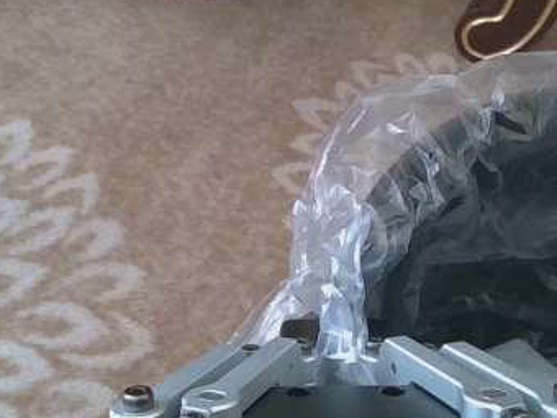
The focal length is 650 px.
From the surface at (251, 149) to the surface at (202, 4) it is 231 mm.
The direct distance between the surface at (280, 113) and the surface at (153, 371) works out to 290 mm.
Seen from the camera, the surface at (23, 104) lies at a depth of 596 mm.
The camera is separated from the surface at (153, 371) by 457 mm.
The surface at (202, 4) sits 734 mm from the camera.
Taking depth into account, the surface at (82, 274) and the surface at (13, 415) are 112 mm apart.
